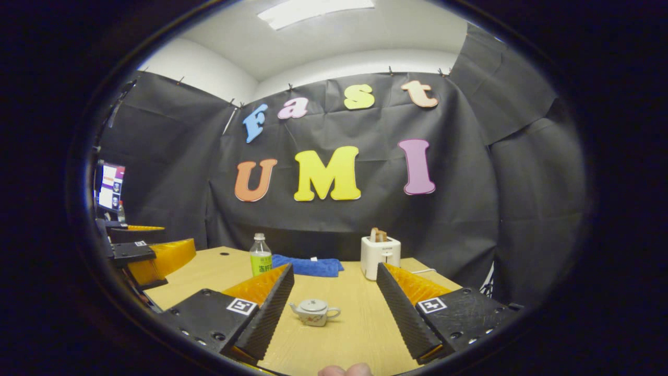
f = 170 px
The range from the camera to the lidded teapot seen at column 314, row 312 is 26.6 cm.
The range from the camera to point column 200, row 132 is 101.8 cm.
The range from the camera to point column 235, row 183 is 107.2 cm.
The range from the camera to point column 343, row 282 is 55.8 cm.
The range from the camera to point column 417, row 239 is 74.7 cm.
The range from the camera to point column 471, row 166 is 63.0 cm.
